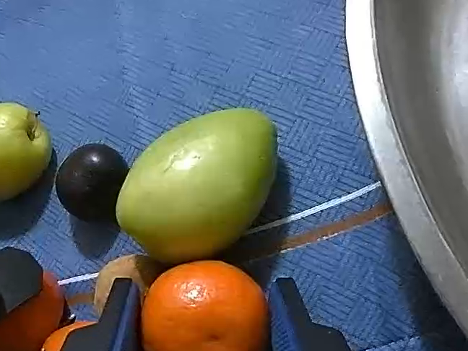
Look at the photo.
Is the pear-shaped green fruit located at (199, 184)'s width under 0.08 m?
yep
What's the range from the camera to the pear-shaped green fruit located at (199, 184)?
approx. 0.12 m
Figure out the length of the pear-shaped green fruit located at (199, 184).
approx. 0.05 m
